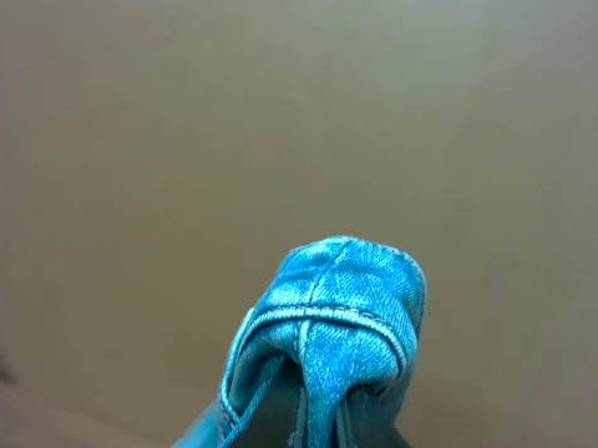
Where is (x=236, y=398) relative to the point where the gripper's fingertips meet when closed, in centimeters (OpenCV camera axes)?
(-1.8, 0.4, -0.5)

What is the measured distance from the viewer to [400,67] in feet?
1.19

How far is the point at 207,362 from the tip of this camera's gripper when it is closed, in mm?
526

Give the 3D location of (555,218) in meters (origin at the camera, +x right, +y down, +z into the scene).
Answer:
(0.237, -0.005, 0.360)

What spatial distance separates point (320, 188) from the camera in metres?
0.43

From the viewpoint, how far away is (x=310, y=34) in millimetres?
379

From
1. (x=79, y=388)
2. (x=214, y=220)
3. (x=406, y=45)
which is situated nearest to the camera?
(x=406, y=45)

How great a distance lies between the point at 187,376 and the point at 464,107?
0.52 metres

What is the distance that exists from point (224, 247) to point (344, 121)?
21.4 cm

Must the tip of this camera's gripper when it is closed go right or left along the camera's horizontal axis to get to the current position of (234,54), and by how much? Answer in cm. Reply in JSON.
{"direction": "left", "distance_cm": 6.9}

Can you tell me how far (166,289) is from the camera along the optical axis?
557mm

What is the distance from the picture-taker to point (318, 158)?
1.378 feet

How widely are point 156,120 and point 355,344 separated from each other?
0.45 meters

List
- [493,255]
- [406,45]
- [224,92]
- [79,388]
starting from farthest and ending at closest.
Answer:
1. [79,388]
2. [224,92]
3. [493,255]
4. [406,45]

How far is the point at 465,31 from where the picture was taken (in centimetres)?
33.5

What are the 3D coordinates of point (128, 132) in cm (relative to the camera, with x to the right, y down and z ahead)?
(-20.3, -11.0, 49.2)

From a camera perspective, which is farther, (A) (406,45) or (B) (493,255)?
(B) (493,255)

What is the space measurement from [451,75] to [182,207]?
33.5 cm

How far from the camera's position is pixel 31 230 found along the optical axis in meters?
0.61

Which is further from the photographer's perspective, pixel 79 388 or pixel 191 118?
pixel 79 388

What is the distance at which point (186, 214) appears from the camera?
1.650 feet

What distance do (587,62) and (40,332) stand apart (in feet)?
2.71

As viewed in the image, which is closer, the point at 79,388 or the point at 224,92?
the point at 224,92

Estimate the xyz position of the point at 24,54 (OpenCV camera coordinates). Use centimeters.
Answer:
(-33.6, -20.9, 50.8)

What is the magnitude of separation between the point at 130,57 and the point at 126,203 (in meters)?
0.18

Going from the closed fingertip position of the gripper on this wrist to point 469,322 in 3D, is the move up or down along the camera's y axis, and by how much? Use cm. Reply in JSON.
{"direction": "down", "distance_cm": 7.3}

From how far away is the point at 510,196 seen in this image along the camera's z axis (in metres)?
0.37
